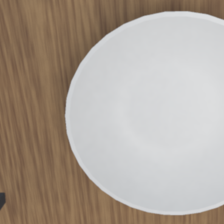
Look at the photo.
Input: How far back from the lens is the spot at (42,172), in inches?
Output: 12.1 inches, roughly.
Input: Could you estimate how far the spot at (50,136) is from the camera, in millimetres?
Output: About 293 millimetres from the camera.
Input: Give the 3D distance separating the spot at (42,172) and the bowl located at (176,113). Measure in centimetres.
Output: roughly 12.7 centimetres
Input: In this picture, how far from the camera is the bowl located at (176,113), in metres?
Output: About 0.269 metres.
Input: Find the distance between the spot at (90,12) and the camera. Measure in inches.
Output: It's 9.9 inches away.
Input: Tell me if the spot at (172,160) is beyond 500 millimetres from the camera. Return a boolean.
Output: False
